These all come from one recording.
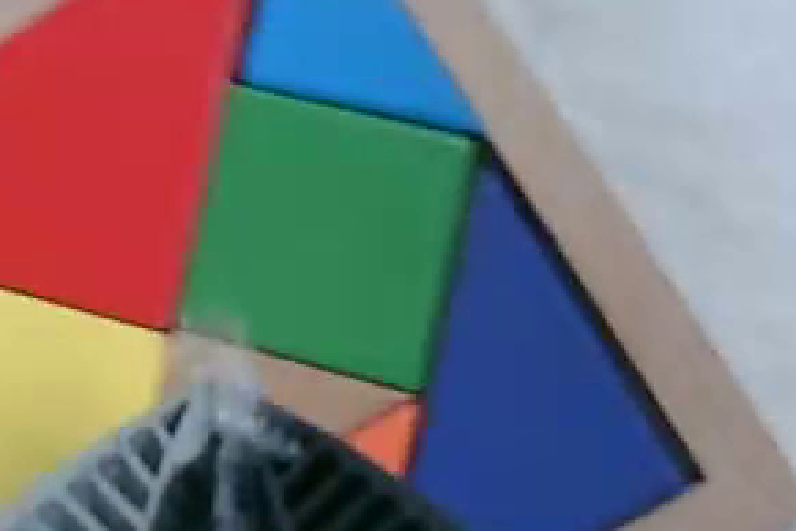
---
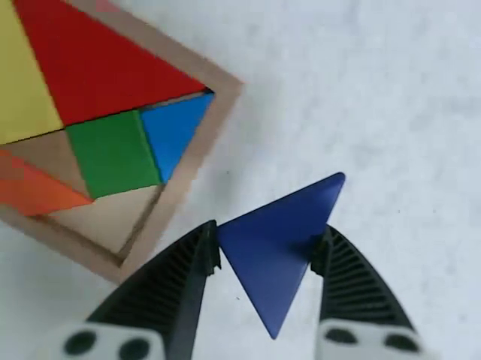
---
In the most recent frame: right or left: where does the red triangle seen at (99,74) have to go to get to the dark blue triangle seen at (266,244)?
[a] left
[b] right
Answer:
[b] right
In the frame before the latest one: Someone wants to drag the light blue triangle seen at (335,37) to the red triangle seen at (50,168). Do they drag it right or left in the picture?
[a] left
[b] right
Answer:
[a] left
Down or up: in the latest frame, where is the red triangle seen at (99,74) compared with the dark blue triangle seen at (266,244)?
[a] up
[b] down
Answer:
[a] up
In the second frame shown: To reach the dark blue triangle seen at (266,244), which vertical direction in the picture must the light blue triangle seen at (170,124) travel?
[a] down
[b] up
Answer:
[a] down
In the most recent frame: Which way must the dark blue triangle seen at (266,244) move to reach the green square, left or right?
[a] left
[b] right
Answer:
[a] left
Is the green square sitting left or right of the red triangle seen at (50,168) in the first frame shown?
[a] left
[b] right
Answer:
[b] right
